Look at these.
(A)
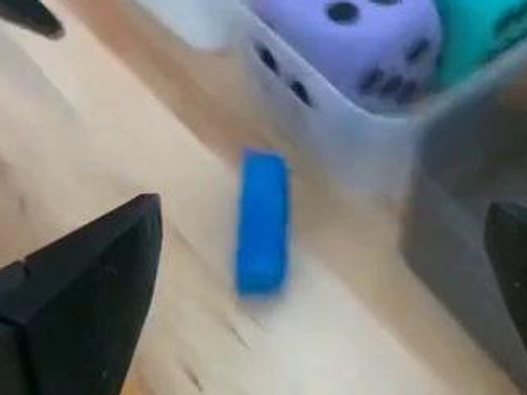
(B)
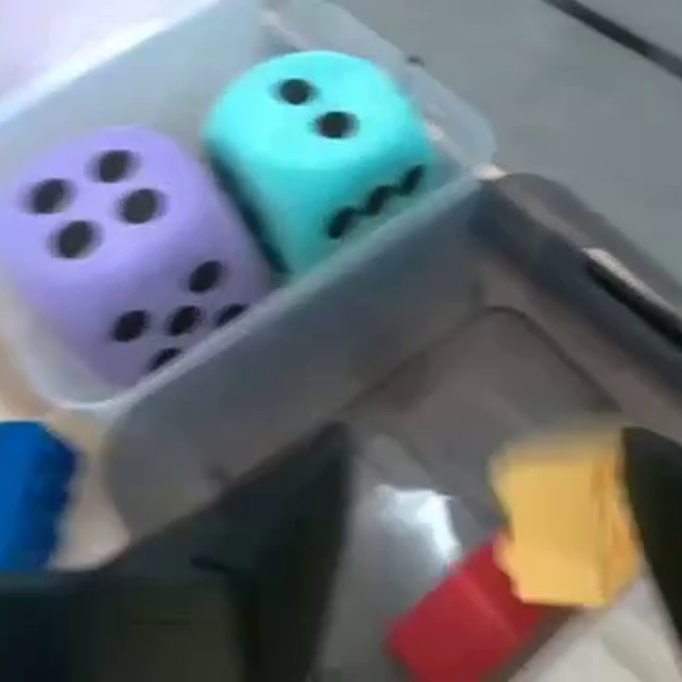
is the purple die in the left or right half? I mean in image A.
right
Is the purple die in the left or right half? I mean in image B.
left
